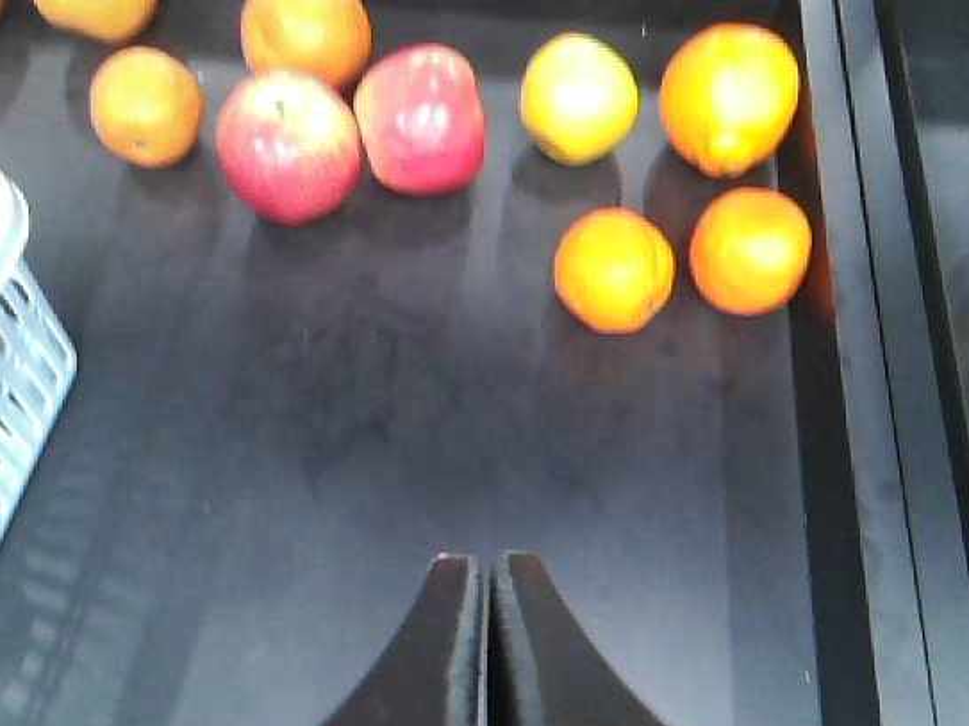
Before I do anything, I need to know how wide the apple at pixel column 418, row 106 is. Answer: roughly 8.0 cm
